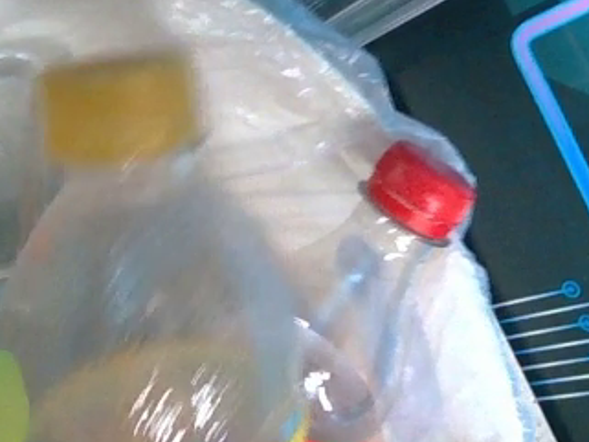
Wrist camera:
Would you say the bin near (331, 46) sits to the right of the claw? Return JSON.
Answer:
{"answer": false}
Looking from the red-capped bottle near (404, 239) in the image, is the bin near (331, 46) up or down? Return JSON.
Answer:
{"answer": "up"}
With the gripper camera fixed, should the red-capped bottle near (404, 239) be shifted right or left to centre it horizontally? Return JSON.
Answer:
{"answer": "left"}
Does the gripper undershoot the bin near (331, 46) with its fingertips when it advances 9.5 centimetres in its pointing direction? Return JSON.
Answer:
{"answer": true}
